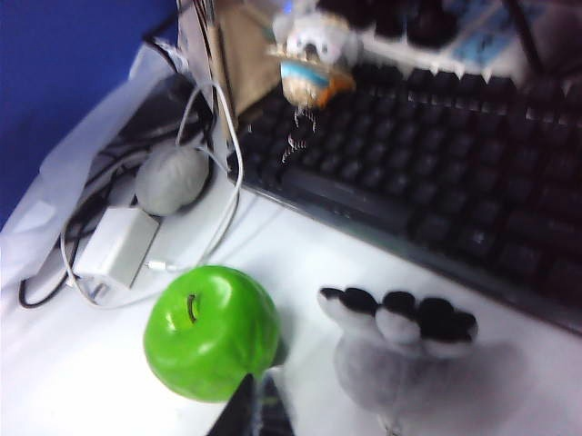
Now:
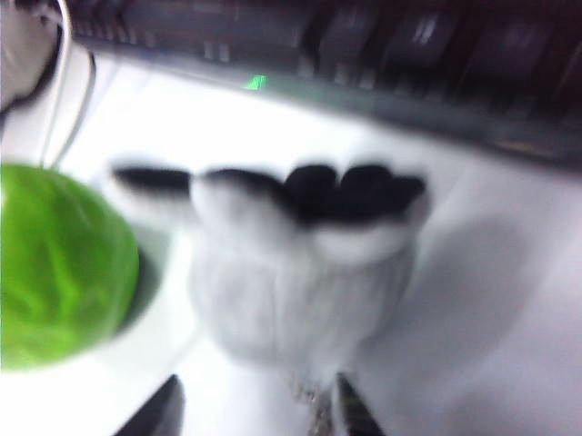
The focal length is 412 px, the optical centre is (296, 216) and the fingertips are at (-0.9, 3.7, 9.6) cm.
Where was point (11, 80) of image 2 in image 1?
[184, 196]
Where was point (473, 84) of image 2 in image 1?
[502, 270]
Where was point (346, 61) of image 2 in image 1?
[430, 241]
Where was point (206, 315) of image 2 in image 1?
[356, 375]
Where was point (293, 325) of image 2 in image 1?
[409, 387]
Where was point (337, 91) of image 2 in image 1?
[421, 254]
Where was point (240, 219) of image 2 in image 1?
[402, 331]
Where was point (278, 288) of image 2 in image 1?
[402, 366]
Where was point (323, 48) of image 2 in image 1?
[419, 232]
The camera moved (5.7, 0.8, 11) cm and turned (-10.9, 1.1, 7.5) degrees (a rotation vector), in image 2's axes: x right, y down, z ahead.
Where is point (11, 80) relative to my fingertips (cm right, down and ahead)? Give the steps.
Same point in image 1: (184, 196)
Lens distortion: small
Without the rotation = (184, 196) rotated by (10.9, -1.1, -7.5) degrees = (166, 132)
Parallax in x = 166 - 11 = 155 px
Pixels from centre = 166 - 296 = -130 px
Depth = (focal length × move right - pixels from centre × move ahead) / parallax = (412 × 5.7 - (-130) × 11) / 155 = (2348.4 - (-1430)) / 155 = 3778.4 / 155 = 24.4 cm
Right of the camera = (x - centre x) × depth / focal length = (11 - 296) × 24.4 / 412 = -16.9 cm
Down from the camera = (y - centre y) × depth / focal length = (80 - 216) × 24.4 / 412 = -8.1 cm
From the fingertips = (right, down, depth) - fingertips = (-16.9, -8.1, 24.4) - (-0.9, 3.7, 9.6) = (-16.0, -11.8, 14.8) cm
Is that point where the fingertips would close? no
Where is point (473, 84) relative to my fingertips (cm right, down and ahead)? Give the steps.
Same point in image 1: (502, 270)
Lens distortion: small
Without the rotation = (502, 270) rotated by (10.9, -1.1, -7.5) degrees = (492, 165)
Parallax in y = 165 - 84 = 81 px
Pixels from centre = 165 - 216 = -51 px
Depth = (focal length × move down - pixels from centre × move ahead) / parallax = (412 × 0.8 - (-51) × 11) / 81 = (329.6 - (-561)) / 81 = 890.6 / 81 = 11.0 cm
Right of the camera = (x - centre x) × depth / focal length = (473 - 296) × 11.0 / 412 = 4.7 cm
Down from the camera = (y - centre y) × depth / focal length = (84 - 216) × 11.0 / 412 = -3.5 cm
From the fingertips = (right, down, depth) - fingertips = (4.7, -3.5, 11.0) - (-0.9, 3.7, 9.6) = (5.6, -7.2, 1.4) cm
Is that point where the fingertips would close? no
